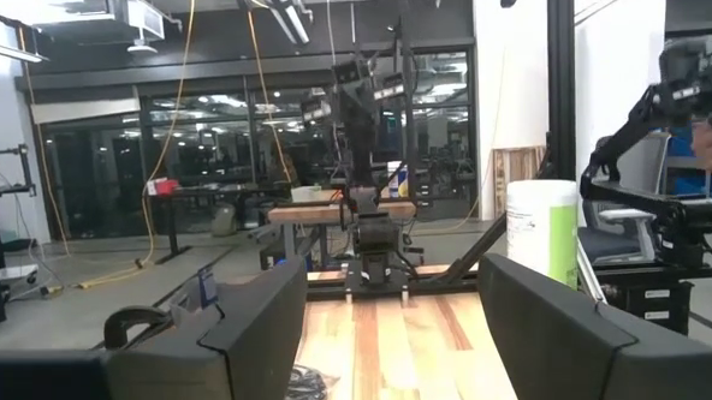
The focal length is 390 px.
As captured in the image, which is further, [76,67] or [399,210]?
[76,67]

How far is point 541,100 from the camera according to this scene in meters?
3.52

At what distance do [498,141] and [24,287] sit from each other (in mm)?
4576

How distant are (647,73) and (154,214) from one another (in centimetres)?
490.1

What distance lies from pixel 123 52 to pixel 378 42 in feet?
9.23

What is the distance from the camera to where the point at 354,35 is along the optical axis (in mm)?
3880

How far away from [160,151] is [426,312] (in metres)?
4.47

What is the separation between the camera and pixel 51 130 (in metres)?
4.47

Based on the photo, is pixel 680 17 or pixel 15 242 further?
pixel 15 242

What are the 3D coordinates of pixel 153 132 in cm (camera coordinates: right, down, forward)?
(-227.8, -75.7, 439.9)

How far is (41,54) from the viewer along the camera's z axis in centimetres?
435.3

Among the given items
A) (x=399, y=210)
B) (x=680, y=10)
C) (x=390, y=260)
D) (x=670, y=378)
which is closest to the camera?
(x=670, y=378)

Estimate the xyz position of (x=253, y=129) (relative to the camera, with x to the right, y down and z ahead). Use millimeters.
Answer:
(-1108, -765, 4226)

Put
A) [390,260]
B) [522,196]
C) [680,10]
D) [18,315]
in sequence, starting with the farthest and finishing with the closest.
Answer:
[680,10] → [18,315] → [390,260] → [522,196]

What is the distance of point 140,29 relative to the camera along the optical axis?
3986 mm

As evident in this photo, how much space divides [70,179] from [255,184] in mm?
2335

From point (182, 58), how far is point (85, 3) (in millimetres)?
928

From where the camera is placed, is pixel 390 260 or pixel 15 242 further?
pixel 15 242

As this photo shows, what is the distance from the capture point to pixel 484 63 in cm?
362.0

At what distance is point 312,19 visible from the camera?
399.4cm

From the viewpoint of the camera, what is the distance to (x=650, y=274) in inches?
28.50

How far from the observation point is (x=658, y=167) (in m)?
2.01

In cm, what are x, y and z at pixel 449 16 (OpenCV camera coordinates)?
(90.0, -177.5, 373.7)
